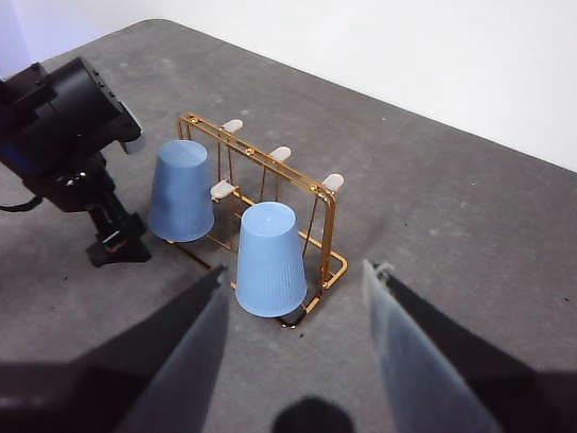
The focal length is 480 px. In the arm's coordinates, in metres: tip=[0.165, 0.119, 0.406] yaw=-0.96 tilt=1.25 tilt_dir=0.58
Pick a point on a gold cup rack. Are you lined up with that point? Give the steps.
Gold cup rack: at (322, 196)
Spot straight below the gripper: below the image
Offset right in the image ≈ 0.040 m
Offset up in the image ≈ 0.278 m
Image right, in the arm's axes = (cos(yaw), sin(yaw)) = (cos(-0.96), sin(-0.96)) = (0.574, -0.819)
Image up, in the arm's axes = (-sin(yaw), cos(yaw)) = (0.819, 0.574)
Move = offset right × image right + offset up × image up = 0.040 × (0.574, -0.819) + 0.278 × (0.819, 0.574) = (0.251, 0.127) m
New position = tip + move = (0.165, 0.119) + (0.251, 0.127) = (0.416, 0.246) m
Length of the move = √(0.251² + 0.127²) = 0.281 m
Lined up (within 0.02 m)? 0.281 ≥ 0.02, so no
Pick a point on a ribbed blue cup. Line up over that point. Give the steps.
Ribbed blue cup: at (270, 273)
Spot straight below the gripper: below the image
Offset right in the image ≈ -0.006 m
Offset up in the image ≈ 0.230 m
Image right, in the arm's axes = (cos(yaw), sin(yaw)) = (cos(-0.96), sin(-0.96)) = (0.574, -0.819)
Image up, in the arm's axes = (-sin(yaw), cos(yaw)) = (0.819, 0.574)
Move = offset right × image right + offset up × image up = -0.006 × (0.574, -0.819) + 0.230 × (0.819, 0.574) = (0.185, 0.137) m
New position = tip + move = (0.165, 0.119) + (0.185, 0.137) = (0.350, 0.256) m
Length of the move = √(0.185² + 0.137²) = 0.230 m
Lined up before the move (within 0.02 m)? 0.230 ≥ 0.02, so no
